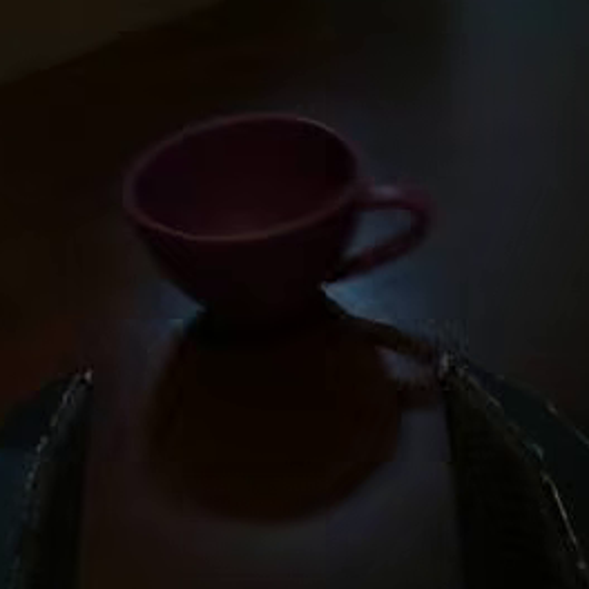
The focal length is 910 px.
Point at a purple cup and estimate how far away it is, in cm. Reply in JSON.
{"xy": [244, 206], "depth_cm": 38.6}
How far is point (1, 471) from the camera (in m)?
0.084
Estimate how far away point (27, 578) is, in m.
0.073
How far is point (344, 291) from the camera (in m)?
0.366
